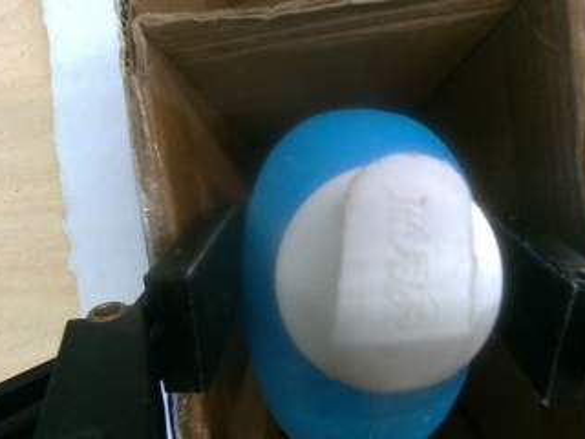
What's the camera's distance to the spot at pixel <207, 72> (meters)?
0.109 m
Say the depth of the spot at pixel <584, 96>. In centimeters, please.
8.1 cm
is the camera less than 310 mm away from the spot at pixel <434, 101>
yes
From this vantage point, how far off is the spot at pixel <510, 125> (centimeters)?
10.8 cm
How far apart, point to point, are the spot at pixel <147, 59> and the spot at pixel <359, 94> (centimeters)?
8.1 cm
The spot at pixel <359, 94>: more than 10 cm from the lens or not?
yes
